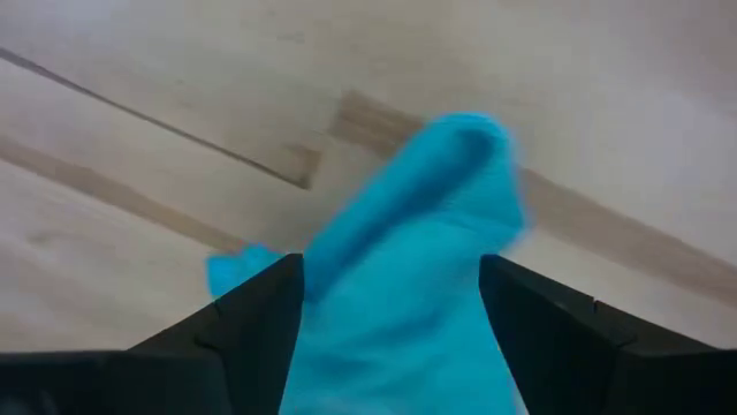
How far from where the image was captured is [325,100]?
141 millimetres

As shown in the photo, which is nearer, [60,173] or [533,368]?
[533,368]

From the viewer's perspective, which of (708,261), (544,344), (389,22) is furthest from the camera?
(708,261)

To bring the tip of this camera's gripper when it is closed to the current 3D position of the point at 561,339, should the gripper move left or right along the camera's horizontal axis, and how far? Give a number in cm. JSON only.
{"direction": "right", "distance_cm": 2.7}

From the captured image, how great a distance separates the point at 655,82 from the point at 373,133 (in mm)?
100

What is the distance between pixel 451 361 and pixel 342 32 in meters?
0.141

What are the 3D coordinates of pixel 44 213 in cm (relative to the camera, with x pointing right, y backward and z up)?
(-15.0, -17.2, -0.4)

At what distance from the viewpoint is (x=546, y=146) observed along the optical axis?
0.140 m

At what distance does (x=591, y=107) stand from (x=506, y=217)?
49 millimetres

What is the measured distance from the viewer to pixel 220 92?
5.64 inches

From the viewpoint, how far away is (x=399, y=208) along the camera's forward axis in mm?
144

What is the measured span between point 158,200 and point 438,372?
0.146 meters

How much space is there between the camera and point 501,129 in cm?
13.7

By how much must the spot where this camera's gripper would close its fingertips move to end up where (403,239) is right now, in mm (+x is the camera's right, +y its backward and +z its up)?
(3, -35, 6)

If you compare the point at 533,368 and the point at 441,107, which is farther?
the point at 441,107

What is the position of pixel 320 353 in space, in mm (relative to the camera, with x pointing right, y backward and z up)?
(-20, -162, -64)

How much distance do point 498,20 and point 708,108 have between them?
81mm

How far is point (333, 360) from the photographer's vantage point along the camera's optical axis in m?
0.164

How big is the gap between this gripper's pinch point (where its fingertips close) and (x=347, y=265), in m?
0.046

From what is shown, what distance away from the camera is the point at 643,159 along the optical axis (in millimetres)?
138

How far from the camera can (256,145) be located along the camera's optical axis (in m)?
0.150

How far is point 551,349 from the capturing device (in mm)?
75

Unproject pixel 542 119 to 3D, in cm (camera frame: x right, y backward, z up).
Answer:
(6.4, -13.6, 3.2)

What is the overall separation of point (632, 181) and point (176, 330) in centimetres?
15.7

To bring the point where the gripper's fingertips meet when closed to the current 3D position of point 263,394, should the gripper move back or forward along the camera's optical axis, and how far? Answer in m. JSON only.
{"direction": "back", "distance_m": 0.034}

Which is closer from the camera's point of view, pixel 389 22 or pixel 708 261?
pixel 389 22

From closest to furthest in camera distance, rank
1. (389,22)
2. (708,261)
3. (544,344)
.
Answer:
(544,344)
(389,22)
(708,261)
